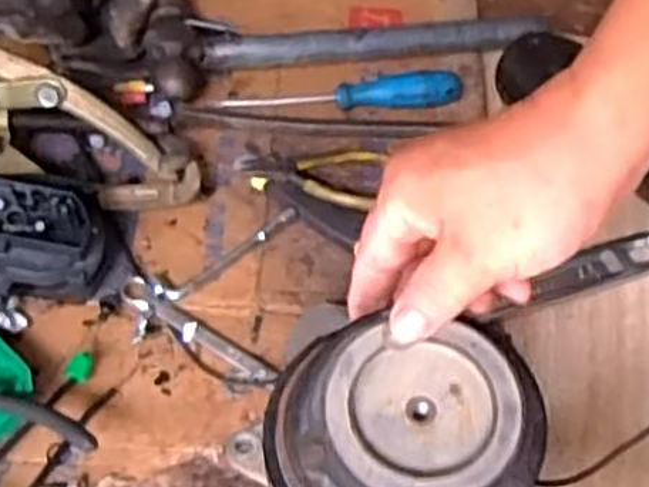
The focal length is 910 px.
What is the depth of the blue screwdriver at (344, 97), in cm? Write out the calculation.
Opposite edges: (214, 109), (463, 81)
Physical size across the view ≈ 19.8 cm
Apparent size = √((463 - 214)² + (109 - 81)²) = 251 px
Depth = focal length × physical size / apparent size = 910 × 19.8 / 251 = 71.8 cm
